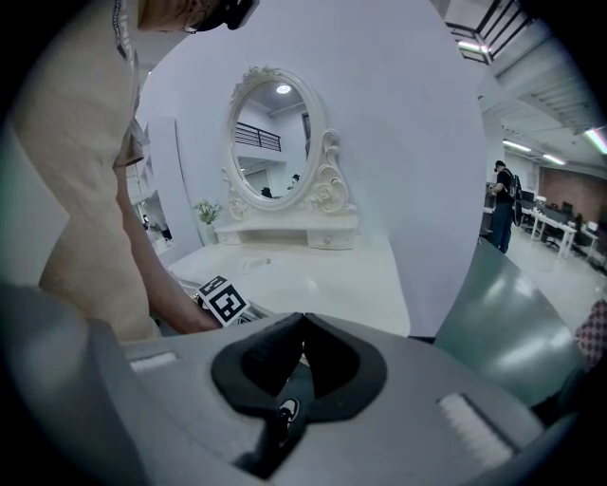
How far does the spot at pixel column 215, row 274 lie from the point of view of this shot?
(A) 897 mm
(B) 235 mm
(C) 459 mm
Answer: C
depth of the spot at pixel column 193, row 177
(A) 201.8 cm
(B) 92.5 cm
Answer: B
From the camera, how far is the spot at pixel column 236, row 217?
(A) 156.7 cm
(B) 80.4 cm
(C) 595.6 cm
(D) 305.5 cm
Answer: B
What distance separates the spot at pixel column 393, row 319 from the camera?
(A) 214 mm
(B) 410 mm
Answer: A
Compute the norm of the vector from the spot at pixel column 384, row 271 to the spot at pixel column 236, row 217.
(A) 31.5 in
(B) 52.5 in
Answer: A
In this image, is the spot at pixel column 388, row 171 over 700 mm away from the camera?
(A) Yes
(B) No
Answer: B
